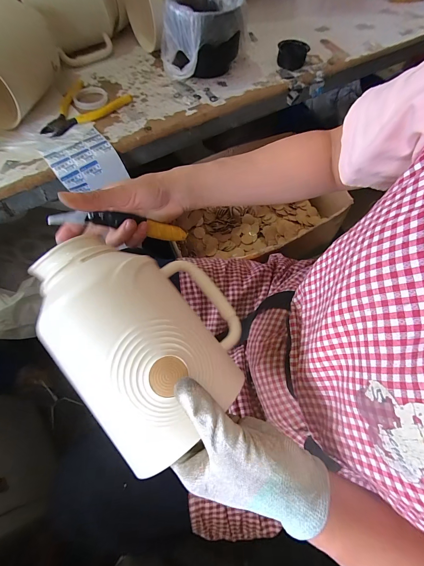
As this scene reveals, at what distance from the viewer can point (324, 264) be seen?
285 mm

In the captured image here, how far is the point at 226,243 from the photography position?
71.3 centimetres

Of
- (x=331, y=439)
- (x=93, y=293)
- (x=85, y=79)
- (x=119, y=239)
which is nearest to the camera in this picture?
(x=93, y=293)

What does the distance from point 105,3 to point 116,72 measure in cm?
15.5

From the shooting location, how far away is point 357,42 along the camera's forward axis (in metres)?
0.671

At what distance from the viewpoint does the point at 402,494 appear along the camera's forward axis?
18.9 cm

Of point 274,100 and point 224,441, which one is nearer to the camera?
point 224,441

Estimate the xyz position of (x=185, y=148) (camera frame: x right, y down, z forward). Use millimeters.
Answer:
(-54, -278, 563)

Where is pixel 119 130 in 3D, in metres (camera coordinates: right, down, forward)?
(-0.167, -0.275, 0.489)

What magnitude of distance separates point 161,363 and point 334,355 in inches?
6.05

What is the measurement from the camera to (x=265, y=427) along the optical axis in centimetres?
24.5

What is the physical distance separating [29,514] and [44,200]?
1.991ft

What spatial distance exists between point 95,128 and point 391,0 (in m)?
0.978

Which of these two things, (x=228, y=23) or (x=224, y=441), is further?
(x=228, y=23)

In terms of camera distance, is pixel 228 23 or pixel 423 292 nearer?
pixel 423 292

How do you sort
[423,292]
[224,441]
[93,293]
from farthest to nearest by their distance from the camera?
[93,293], [224,441], [423,292]

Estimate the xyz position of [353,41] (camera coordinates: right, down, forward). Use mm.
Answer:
(354, -604, 678)

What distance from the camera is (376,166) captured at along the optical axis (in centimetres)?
27.6

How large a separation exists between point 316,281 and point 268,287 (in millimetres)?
176

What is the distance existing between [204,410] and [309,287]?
0.577ft

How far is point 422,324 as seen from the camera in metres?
0.178

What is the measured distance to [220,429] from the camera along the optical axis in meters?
0.204

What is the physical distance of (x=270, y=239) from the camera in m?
0.704
